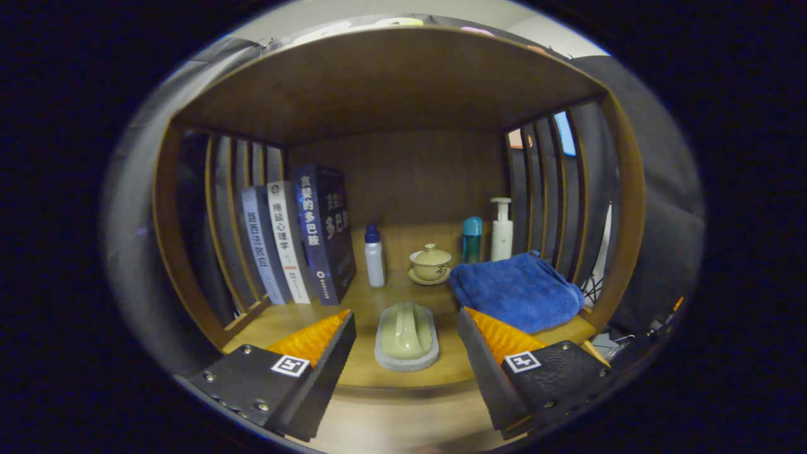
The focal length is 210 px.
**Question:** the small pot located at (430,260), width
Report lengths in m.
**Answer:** 0.075 m

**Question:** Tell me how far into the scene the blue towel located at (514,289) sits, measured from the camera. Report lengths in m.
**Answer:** 0.254 m

